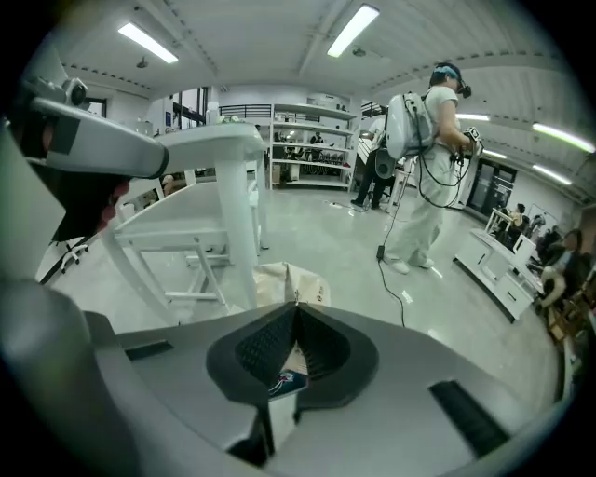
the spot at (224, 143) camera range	19.3 centimeters
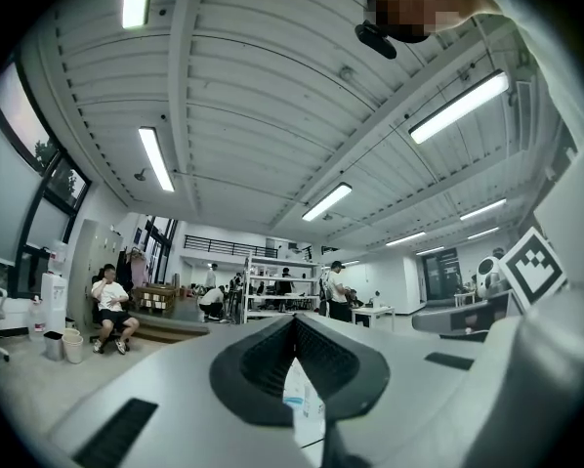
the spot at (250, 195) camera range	277.3 centimeters
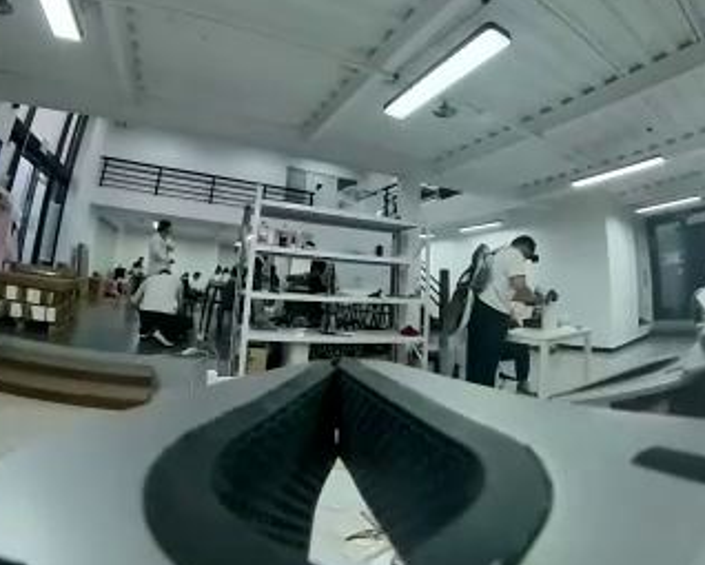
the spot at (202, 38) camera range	190.0 centimeters
